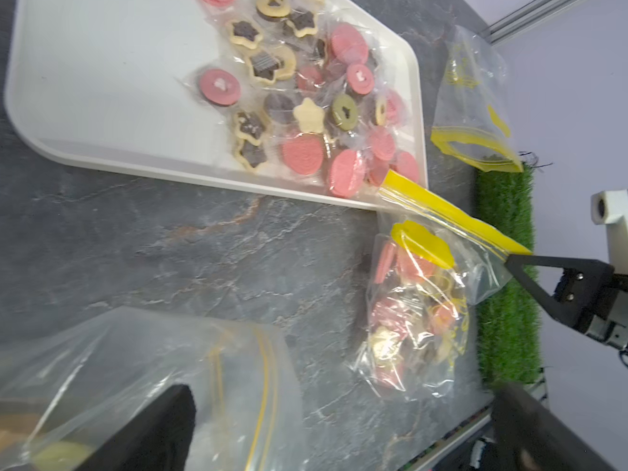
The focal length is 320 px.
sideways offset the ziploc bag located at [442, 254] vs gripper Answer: right by 10.8 cm
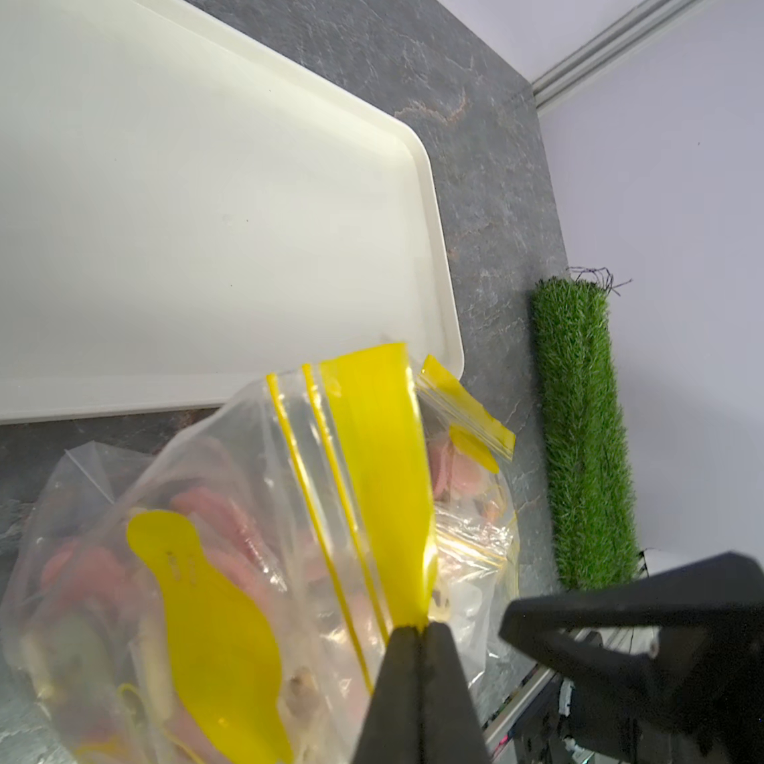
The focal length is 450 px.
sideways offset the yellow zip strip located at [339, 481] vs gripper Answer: left by 1.4 cm
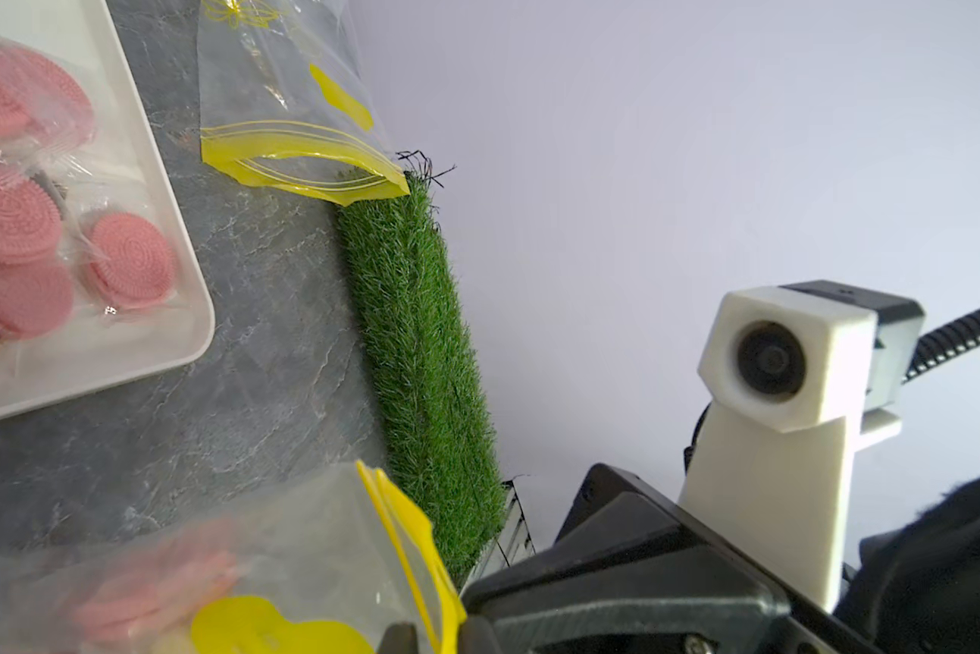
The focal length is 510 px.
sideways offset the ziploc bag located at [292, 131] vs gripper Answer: left by 9.2 cm
